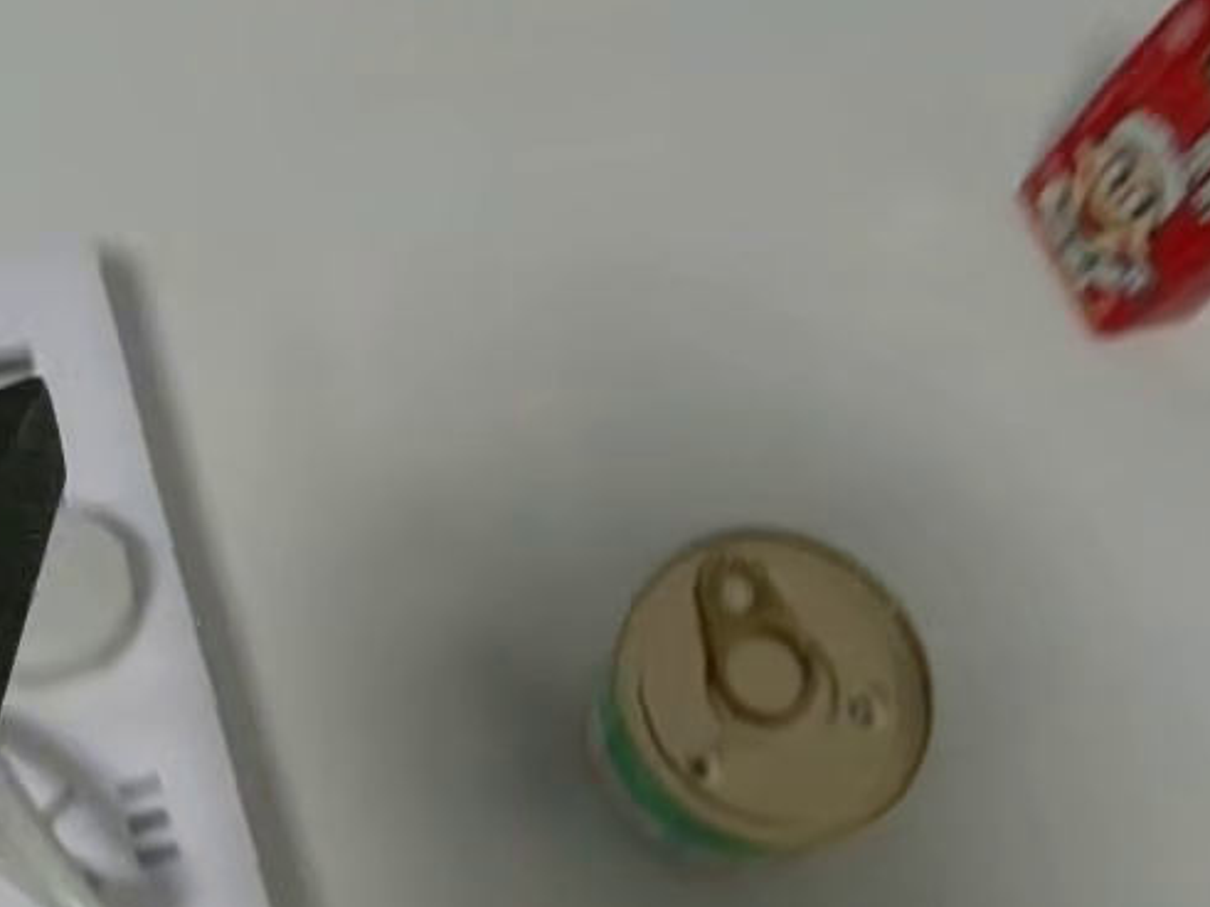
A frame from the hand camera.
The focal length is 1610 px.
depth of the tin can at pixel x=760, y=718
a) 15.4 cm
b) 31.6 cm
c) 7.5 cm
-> b
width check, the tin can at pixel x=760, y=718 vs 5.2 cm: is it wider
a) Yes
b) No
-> a
